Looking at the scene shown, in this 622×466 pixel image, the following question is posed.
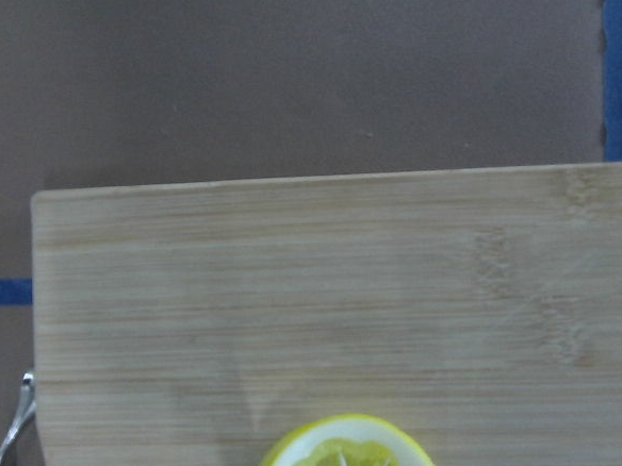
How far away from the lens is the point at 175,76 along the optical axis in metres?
0.189

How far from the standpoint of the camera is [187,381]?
171mm

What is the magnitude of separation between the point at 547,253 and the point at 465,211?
3.0 centimetres

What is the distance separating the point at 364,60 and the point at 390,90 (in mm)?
15

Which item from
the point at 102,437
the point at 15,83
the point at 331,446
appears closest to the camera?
the point at 331,446

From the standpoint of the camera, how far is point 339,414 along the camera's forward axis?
16.8 centimetres

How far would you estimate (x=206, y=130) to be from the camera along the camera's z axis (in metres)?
0.188

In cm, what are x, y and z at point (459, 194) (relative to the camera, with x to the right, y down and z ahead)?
(5.0, -1.3, 16.6)

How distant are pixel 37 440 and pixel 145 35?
0.162m

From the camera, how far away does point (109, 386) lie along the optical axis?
172mm

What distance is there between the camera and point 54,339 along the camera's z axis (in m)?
0.173

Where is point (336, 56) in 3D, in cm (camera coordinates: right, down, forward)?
(0.9, -6.6, 18.5)

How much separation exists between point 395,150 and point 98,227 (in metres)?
0.111

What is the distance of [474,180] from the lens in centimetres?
16.6

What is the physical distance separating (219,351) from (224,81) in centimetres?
10.0

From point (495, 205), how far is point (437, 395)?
0.067 m

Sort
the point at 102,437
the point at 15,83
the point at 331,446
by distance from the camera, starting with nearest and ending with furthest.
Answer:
the point at 331,446
the point at 102,437
the point at 15,83

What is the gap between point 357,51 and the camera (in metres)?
0.184

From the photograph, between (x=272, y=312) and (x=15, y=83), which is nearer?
(x=272, y=312)

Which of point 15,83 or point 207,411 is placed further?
point 15,83

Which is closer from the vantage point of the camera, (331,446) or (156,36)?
(331,446)

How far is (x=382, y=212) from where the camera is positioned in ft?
0.550

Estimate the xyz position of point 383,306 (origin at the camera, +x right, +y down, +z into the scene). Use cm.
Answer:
(2.5, 2.5, 16.7)
